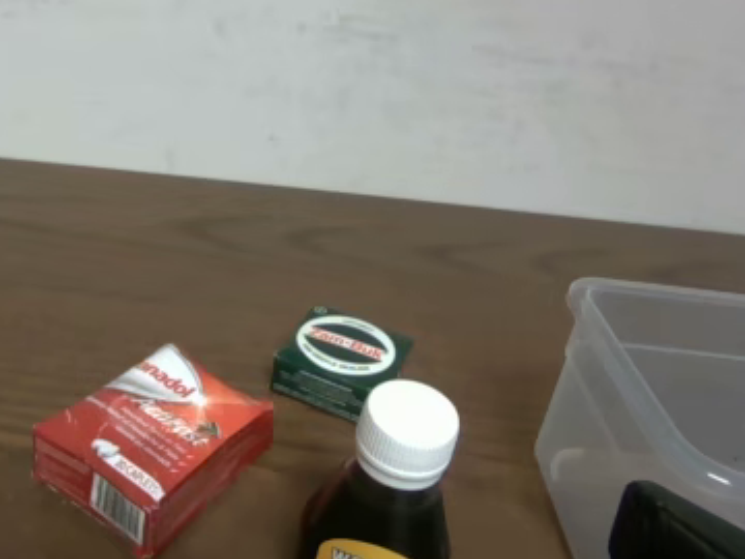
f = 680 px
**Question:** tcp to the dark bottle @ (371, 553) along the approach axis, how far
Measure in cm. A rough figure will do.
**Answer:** around 9 cm

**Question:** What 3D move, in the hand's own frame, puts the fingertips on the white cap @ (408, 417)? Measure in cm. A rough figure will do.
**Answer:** 4 cm right; 6 cm down; 10 cm forward

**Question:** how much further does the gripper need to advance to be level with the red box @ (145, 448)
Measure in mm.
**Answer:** around 152 mm

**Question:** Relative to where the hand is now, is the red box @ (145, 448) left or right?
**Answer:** left

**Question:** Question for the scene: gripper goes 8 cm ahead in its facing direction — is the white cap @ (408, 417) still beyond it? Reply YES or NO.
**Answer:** YES

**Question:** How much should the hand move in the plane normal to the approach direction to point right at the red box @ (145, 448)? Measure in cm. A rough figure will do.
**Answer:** 6 cm left; 11 cm down

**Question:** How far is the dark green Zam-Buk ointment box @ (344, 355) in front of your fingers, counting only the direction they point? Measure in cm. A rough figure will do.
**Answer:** around 24 cm

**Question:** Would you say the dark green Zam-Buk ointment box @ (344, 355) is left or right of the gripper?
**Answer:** right

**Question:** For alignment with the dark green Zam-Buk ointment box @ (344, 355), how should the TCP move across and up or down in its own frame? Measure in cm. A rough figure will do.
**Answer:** 4 cm right; 13 cm down

